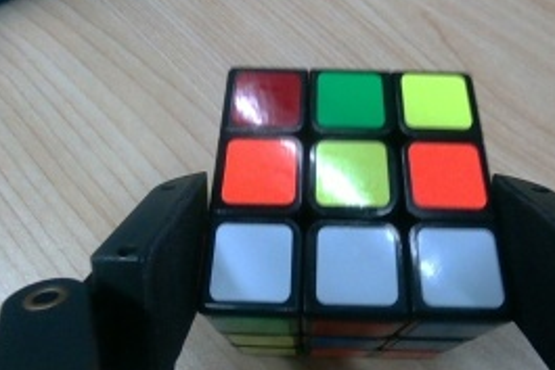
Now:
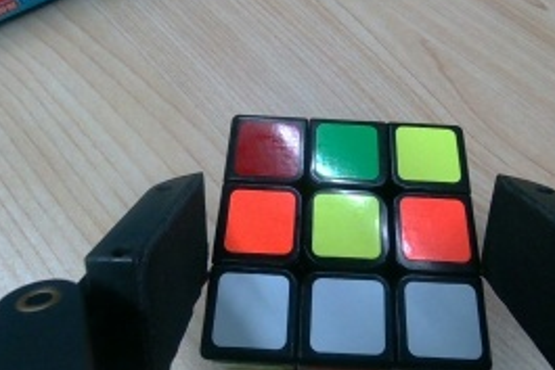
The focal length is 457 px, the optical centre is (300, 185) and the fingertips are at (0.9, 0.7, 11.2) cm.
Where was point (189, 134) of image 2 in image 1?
[185, 110]
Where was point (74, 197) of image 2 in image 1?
[67, 175]
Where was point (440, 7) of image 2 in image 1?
out of view
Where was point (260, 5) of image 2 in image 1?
out of view
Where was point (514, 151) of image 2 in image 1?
[523, 119]
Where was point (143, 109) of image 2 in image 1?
[138, 86]
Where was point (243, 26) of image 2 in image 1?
[240, 3]
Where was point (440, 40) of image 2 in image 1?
[442, 12]
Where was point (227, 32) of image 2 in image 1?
[223, 9]
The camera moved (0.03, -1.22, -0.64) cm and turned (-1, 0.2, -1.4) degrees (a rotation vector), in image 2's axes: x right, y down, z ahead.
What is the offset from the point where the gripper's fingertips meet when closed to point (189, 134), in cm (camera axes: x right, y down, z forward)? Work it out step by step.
Same point in image 1: (185, 110)
Lens distortion: small
Corrected for the turn = (185, 110) rotated by (1, -0.2, 1.4) degrees = (185, 99)
Shift in y = 99 - 134 = -35 px
Pixels from centre = 99 - 185 = -86 px
Depth = (focal length * move down - pixels from centre * move ahead) / shift = (457 * (-1.22) - (-86) * (-0.64)) / (-35) = (-557.54 - 55.04) / (-35) = -612.58 / (-35) = 17.5 cm
Right of the camera = (x - centre x) * depth / focal length = (189 - 300) * 17.5 / 457 = -4.3 cm
Down from the camera = (y - centre y) * depth / focal length = (134 - 185) * 17.5 / 457 = -2.0 cm
Offset = (right, down, depth) - fingertips = (-4.3, -2.0, 17.5) - (0.9, 0.7, 11.2) = (-5.2, -2.7, 6.3) cm
Between the fingers? no
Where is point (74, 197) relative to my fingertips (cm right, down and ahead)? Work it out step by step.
Same point in image 1: (67, 175)
Lens distortion: small
Corrected for the turn = (67, 175) rotated by (1, -0.2, 1.4) degrees = (65, 161)
Shift in y = 161 - 197 = -36 px
Pixels from centre = 161 - 185 = -24 px
Depth = (focal length * move down - pixels from centre * move ahead) / shift = (457 * (-1.22) - (-24) * (-0.64)) / (-36) = (-557.54 - 15.36) / (-36) = -572.9 / (-36) = 15.9 cm
Right of the camera = (x - centre x) * depth / focal length = (74 - 300) * 15.9 / 457 = -7.9 cm
Down from the camera = (y - centre y) * depth / focal length = (197 - 185) * 15.9 / 457 = 0.4 cm
Offset = (right, down, depth) - fingertips = (-7.9, 0.4, 15.9) - (0.9, 0.7, 11.2) = (-8.8, -0.3, 4.7) cm
Between the fingers? no
